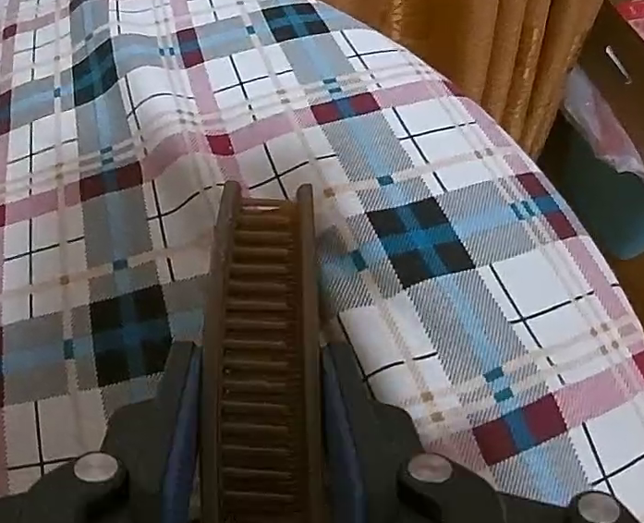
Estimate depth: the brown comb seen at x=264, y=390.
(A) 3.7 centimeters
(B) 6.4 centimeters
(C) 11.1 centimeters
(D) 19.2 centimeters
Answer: C
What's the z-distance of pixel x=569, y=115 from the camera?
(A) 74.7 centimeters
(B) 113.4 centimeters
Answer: A
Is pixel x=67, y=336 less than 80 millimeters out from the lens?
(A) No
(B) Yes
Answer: A
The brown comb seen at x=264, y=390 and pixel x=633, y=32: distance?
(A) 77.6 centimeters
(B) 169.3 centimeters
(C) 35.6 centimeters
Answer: A
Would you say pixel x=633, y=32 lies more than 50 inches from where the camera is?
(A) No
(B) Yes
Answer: A
